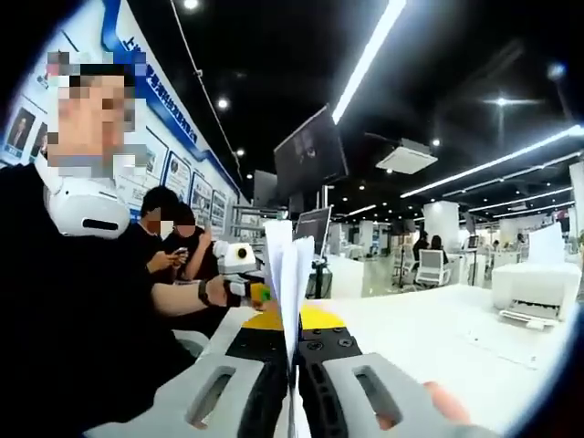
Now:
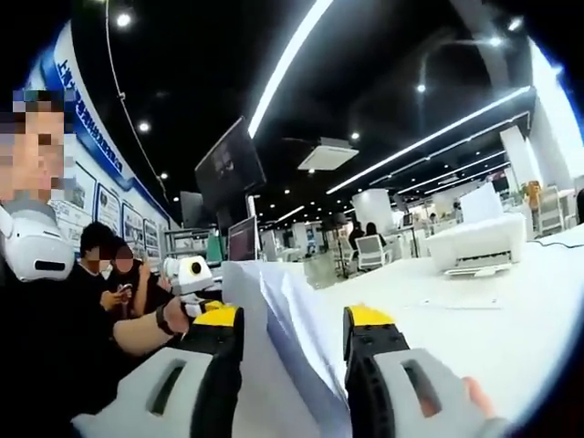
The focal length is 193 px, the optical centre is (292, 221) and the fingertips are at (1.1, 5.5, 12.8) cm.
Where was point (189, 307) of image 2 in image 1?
[233, 285]
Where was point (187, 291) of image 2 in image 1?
[231, 272]
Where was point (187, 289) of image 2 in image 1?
[231, 270]
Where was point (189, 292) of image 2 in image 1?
[232, 272]
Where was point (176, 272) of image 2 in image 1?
[224, 253]
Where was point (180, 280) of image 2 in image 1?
[225, 261]
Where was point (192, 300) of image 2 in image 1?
[237, 279]
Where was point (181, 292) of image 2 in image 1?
[224, 271]
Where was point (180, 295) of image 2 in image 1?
[224, 274]
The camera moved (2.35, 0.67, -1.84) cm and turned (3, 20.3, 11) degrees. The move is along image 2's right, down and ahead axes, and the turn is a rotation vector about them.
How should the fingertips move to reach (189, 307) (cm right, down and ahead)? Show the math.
Match in image 1: (233, 285)
Lens distortion: too large to triangulate
Depth ≈ 24.9 cm
Right of the camera ≈ -16.2 cm
Down from the camera ≈ 13.6 cm
From the fingertips = (right, down, depth) - fingertips = (-16.2, 13.6, 24.9) - (1.1, 5.5, 12.8) = (-17.3, 8.1, 12.1) cm
Would closing now pinch that exact spot? no
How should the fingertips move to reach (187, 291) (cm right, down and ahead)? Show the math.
Match in image 1: (231, 272)
Lens distortion: too large to triangulate
Depth ≈ 27.8 cm
Right of the camera ≈ -17.9 cm
Down from the camera ≈ 12.0 cm
From the fingertips = (right, down, depth) - fingertips = (-17.9, 12.0, 27.8) - (1.1, 5.5, 12.8) = (-19.0, 6.5, 15.0) cm
Would closing now pinch that exact spot? no
